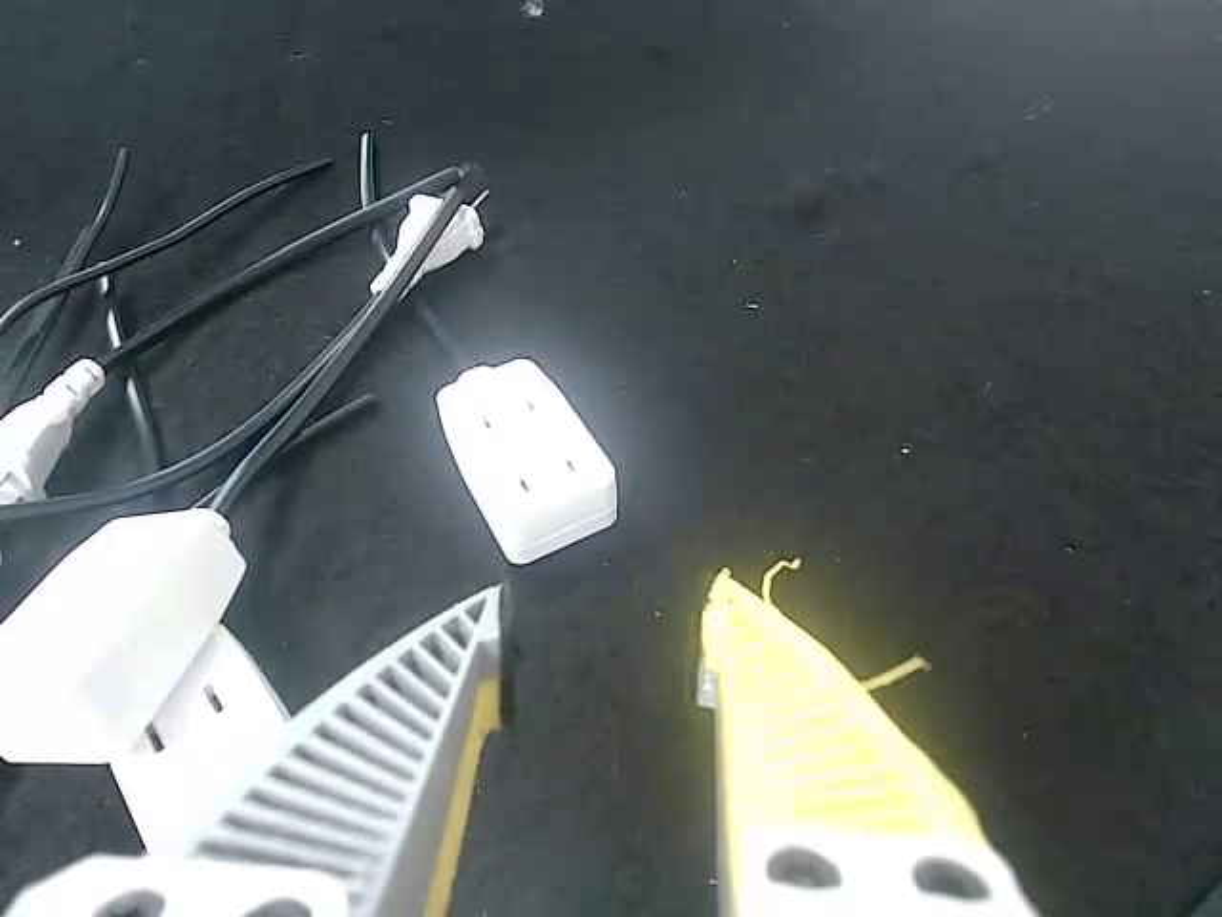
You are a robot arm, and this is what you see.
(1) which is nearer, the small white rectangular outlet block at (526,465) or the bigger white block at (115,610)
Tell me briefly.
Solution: The bigger white block, by the look of it.
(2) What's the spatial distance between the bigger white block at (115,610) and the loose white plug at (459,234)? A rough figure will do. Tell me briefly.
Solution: Approximately 6 inches.
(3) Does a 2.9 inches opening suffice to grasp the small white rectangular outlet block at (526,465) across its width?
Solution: yep
